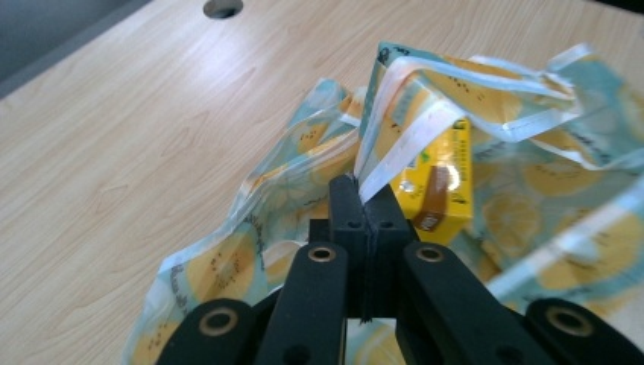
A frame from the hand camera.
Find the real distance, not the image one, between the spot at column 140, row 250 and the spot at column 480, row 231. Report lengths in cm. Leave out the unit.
24.8
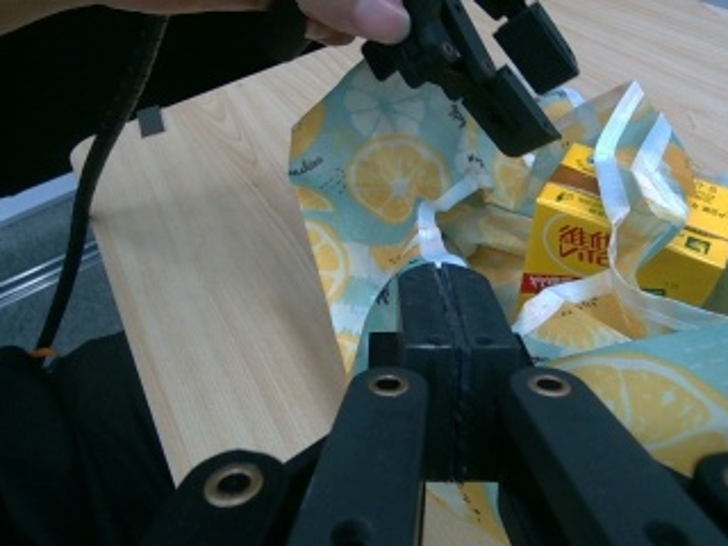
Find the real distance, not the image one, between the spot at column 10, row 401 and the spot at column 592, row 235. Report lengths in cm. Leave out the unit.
37.1
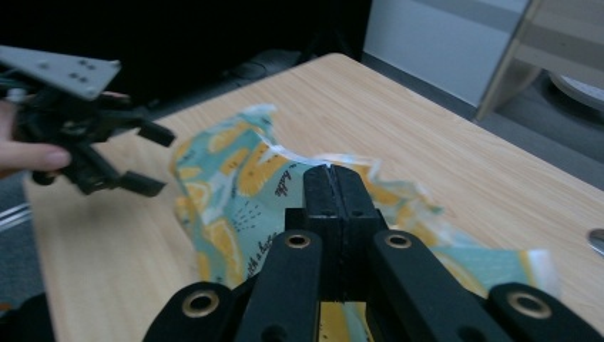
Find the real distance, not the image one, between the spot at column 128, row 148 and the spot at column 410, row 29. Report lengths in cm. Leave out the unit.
140.5
